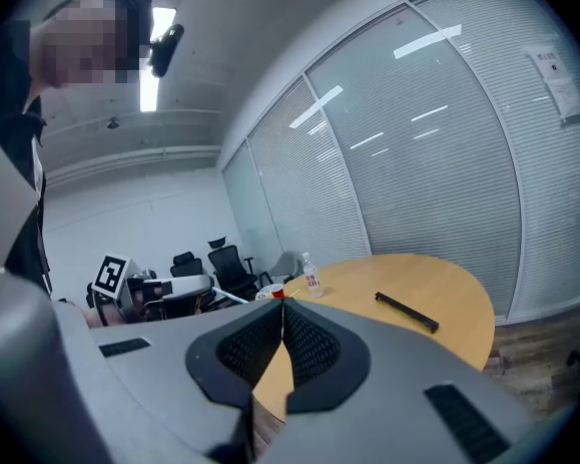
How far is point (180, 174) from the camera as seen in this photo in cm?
232.3

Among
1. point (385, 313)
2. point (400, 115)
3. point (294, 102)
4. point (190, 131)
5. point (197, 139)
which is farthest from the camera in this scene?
point (197, 139)

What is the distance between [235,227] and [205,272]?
3.281 ft

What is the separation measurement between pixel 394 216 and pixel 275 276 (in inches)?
55.09

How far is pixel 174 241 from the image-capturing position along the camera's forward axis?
2182mm

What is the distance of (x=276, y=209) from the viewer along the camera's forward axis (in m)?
1.78

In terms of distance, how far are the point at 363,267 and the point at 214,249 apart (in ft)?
8.19

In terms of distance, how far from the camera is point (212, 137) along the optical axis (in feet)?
8.14

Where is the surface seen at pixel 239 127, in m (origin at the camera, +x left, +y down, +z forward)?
(0.713, -1.484, 1.820)

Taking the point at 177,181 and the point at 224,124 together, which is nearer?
the point at 224,124

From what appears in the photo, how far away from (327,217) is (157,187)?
110.77 inches

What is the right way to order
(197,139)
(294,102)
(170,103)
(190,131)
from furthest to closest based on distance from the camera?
1. (197,139)
2. (190,131)
3. (170,103)
4. (294,102)

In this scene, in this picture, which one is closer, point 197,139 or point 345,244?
point 345,244

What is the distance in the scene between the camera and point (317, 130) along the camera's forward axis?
1.11m

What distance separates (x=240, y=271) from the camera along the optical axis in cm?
252.4

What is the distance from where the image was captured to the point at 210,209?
2.62 metres

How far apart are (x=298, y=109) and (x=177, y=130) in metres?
2.35

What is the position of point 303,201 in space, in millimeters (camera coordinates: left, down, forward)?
(-130, -298, 1471)

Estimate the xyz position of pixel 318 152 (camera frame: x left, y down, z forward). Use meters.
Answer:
(-0.243, -0.676, 1.186)

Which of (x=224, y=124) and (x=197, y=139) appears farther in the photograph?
(x=197, y=139)

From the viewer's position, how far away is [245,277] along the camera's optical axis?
239.1 centimetres

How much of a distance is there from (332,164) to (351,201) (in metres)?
0.34

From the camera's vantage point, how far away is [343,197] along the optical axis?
1.17 m
